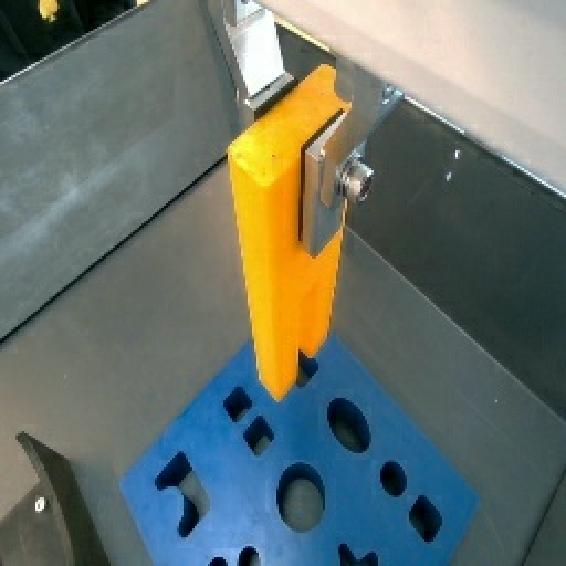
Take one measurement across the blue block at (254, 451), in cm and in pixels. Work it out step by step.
Physical size ≈ 26.9 cm
Edges: (147, 451), (436, 451)
Size in pixels = 436 − 147 = 289 px
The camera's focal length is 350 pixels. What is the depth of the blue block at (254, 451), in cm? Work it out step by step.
Distance = focal length × physical size / size in pixels = 350 × 26.9 / 289 = 32.6 cm
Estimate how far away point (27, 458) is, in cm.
38.2
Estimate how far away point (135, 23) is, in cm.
51.6
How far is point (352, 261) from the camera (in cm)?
47.1
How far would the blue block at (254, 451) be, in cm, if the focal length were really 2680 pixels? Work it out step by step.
Distance = focal length × physical size / size in pixels = 2680 × 26.9 / 289 = 249.5 cm
